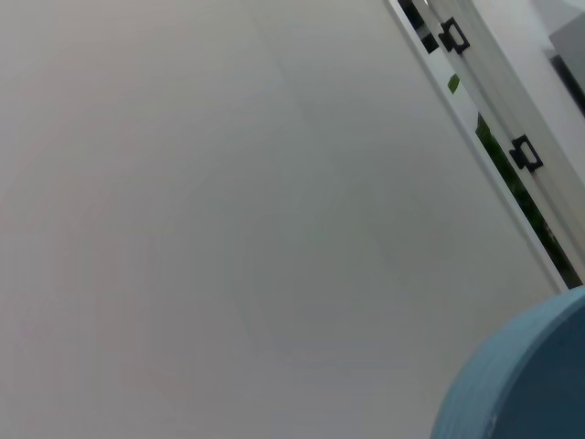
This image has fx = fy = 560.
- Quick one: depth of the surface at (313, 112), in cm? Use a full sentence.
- The distance from the camera to the surface at (313, 112) is 65.0 centimetres.
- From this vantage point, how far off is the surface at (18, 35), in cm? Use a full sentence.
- Relative to the camera, the surface at (18, 35) sits at a depth of 47.7 centimetres.
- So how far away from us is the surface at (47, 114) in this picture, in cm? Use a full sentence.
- Looking through the camera, the surface at (47, 114) is about 46.5 centimetres away.
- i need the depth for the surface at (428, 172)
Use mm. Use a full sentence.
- The camera is separated from the surface at (428, 172) by 734 millimetres.
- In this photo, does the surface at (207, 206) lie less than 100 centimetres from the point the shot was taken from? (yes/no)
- Yes
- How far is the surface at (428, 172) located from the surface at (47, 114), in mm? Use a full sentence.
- The direct distance between the surface at (428, 172) and the surface at (47, 114) works out to 469 millimetres.
